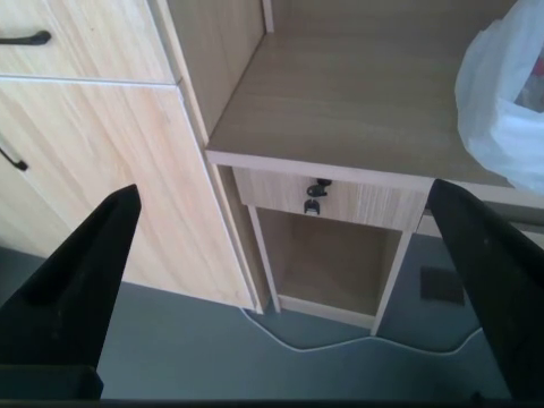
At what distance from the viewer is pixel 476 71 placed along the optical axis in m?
0.50

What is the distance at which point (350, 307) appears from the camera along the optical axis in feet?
3.07

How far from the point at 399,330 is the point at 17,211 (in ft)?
3.44

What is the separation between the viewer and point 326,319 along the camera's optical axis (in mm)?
1054

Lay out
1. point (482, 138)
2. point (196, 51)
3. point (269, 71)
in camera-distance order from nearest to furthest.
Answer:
point (482, 138)
point (196, 51)
point (269, 71)

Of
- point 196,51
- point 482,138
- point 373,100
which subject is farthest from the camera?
point 373,100

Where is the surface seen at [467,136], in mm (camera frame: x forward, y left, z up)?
(458, -233, 80)

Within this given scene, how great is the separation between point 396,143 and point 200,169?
284 millimetres

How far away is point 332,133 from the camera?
0.52 m

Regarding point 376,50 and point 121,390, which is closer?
point 376,50

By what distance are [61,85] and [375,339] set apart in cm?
93.6

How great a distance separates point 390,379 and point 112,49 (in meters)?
0.95

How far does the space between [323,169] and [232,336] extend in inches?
28.22

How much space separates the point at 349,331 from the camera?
1029 millimetres

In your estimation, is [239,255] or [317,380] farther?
[317,380]

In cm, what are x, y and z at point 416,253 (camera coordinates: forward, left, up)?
(116.3, -44.1, -15.2)

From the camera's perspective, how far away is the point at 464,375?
944 millimetres

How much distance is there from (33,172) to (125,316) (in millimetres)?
570

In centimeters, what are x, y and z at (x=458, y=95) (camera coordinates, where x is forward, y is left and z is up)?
(53.4, -25.9, 15.1)

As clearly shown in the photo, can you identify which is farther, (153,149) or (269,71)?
(269,71)

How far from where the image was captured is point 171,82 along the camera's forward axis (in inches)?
17.64

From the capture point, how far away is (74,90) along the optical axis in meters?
0.50

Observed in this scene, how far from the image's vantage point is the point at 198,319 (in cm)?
108.2
